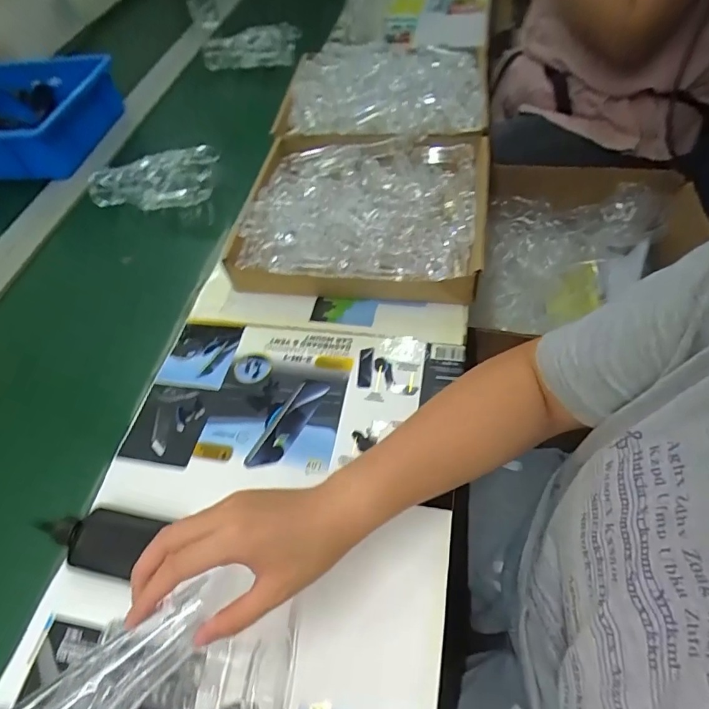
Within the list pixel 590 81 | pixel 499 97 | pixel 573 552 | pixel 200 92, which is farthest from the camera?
pixel 200 92

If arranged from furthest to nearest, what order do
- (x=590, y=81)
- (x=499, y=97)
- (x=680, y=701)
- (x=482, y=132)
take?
(x=499, y=97) → (x=590, y=81) → (x=482, y=132) → (x=680, y=701)

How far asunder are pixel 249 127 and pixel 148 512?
103.5cm

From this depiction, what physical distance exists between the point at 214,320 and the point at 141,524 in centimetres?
25.2

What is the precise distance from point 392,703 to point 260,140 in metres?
1.222

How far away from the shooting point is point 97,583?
0.389m

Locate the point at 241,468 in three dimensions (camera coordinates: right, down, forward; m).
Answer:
(-0.110, 0.111, 0.446)

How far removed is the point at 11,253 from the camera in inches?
27.89

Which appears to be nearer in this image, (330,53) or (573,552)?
(573,552)

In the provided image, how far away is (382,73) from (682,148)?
0.564 metres

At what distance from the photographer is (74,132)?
858mm

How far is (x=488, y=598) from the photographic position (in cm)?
55.1

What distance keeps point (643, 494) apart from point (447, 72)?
67.2 cm

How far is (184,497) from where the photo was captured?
43.0cm

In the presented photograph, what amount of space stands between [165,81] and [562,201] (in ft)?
3.886

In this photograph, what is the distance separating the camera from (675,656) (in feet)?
0.761

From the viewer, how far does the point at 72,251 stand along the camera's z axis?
69.9cm

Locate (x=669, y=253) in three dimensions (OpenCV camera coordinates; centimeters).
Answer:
(51.3, -16.4, 74.7)

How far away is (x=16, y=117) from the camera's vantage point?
3.103ft

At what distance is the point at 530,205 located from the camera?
0.823 metres

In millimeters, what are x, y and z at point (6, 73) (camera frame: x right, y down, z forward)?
(-708, -572, 934)

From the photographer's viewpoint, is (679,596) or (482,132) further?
(482,132)

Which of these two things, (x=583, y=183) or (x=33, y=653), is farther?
(x=583, y=183)
